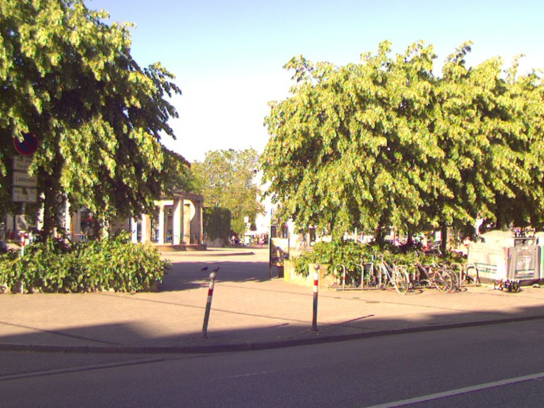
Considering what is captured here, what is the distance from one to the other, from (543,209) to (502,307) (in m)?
9.42

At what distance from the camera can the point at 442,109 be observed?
56.8 ft

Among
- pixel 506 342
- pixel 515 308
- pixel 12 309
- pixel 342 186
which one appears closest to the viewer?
pixel 506 342

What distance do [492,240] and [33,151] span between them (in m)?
13.1

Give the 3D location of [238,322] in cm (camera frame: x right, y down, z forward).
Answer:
(-59, 195, 978)

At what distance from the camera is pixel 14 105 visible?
12181 mm

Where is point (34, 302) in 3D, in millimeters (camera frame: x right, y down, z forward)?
(-4715, 1874, 11133)

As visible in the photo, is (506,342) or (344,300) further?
(344,300)

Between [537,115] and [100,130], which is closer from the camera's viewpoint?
[100,130]

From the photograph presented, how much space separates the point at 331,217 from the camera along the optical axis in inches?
676

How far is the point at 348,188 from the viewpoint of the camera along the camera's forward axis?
1629 centimetres

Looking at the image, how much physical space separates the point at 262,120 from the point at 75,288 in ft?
27.2

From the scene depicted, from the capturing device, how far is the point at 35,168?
14.5 m

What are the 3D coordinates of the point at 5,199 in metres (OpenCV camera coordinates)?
(-6.33, -0.10, 13.35)

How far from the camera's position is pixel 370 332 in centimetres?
958

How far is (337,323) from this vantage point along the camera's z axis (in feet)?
32.7

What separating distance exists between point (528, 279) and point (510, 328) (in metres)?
8.95

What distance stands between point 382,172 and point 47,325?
31.0ft

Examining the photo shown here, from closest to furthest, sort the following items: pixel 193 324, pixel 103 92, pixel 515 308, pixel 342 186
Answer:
pixel 193 324 < pixel 515 308 < pixel 103 92 < pixel 342 186

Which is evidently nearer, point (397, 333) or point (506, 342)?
point (506, 342)

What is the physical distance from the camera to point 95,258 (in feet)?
45.1

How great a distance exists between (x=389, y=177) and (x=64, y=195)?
8.71 metres

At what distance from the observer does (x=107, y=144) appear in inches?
514
